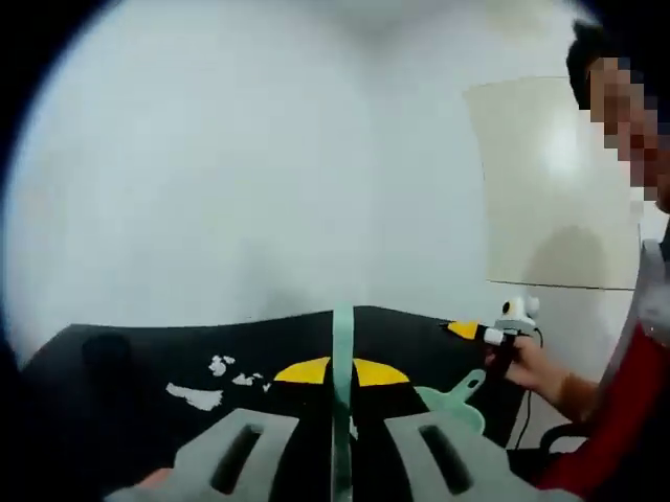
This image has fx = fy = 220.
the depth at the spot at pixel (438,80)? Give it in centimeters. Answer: 67.5 centimeters
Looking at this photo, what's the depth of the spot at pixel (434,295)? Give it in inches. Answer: 29.9 inches
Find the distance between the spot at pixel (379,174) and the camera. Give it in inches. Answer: 37.9 inches
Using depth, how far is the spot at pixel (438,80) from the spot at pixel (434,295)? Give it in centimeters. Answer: 93.4 centimeters
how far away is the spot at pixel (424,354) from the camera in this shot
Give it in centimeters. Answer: 44.3 centimeters
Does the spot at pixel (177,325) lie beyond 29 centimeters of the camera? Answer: yes
